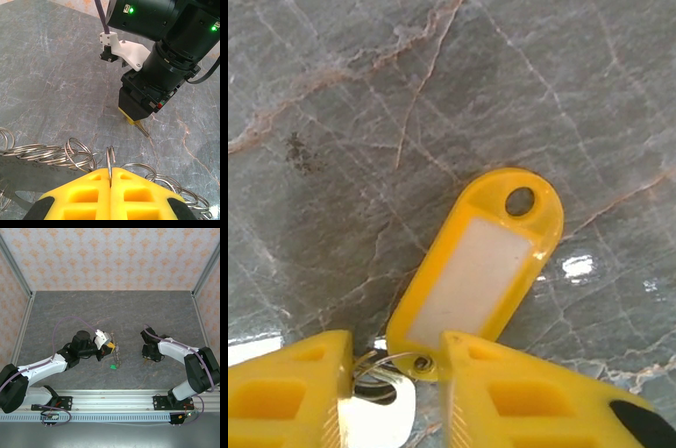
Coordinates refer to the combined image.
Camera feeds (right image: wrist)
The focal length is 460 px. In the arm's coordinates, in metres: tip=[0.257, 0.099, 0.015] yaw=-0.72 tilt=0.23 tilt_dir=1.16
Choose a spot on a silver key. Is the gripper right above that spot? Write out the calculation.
Silver key: at (383, 417)
Spot straight below the gripper: (398, 350)
Error right in the picture ≈ -0.003 m
Error up in the picture ≈ -0.016 m
Picture right, in the arm's axes = (cos(yaw), sin(yaw)) = (cos(-0.72), sin(-0.72)) = (0.752, -0.659)
Picture up, in the arm's axes = (-sin(yaw), cos(yaw)) = (0.659, 0.752)
Move = error right · picture right + error up · picture up = -0.003 · (0.752, -0.659) + (-0.016) · (0.659, 0.752) = (-0.013, -0.010) m
Goal = tip + move = (0.257, 0.099) + (-0.013, -0.010) = (0.244, 0.089) m
Distance to move = √((-0.013)² + (-0.010)²) = 0.016 m
Lined up (within 0.02 m)? 0.016 < 0.02, so yes
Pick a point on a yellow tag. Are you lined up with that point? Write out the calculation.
Yellow tag: at (480, 266)
Spot straight below the gripper: (398, 350)
Error right in the picture ≈ 0.016 m
Error up in the picture ≈ 0.019 m
Picture right, in the arm's axes = (cos(yaw), sin(yaw)) = (cos(-0.72), sin(-0.72)) = (0.752, -0.659)
Picture up, in the arm's axes = (-sin(yaw), cos(yaw)) = (0.659, 0.752)
Move = error right · picture right + error up · picture up = 0.016 · (0.752, -0.659) + 0.019 · (0.659, 0.752) = (0.025, 0.004) m
Goal = tip + move = (0.257, 0.099) + (0.025, 0.004) = (0.282, 0.103) m
Distance to move = √(0.025² + 0.004²) = 0.025 m
Lined up (within 0.02 m)? 0.025 ≥ 0.02, so no
